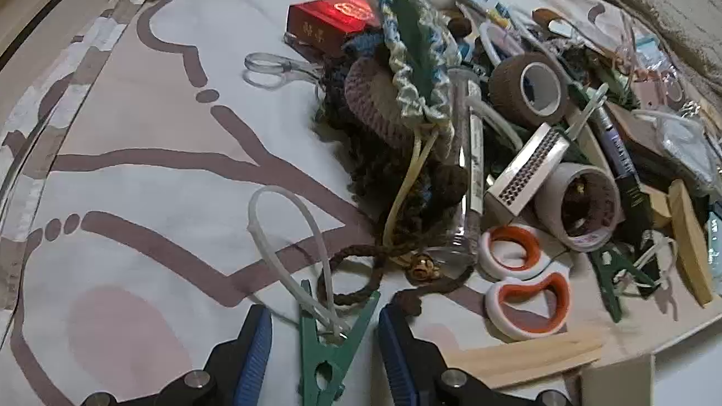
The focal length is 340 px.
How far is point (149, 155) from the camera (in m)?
0.16
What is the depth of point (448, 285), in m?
0.14
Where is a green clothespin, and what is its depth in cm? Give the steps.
Position in the image: (324, 359)
Opposite edges: (301, 337), (353, 358)
Apparent size = sqrt((353 - 301)^2 + (358 - 337)^2) = 56 px
Real size: about 2.1 cm
Depth = focal length * real size / apparent size = 340 * 2.1 / 56 = 12.8 cm
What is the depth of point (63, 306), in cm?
11.9
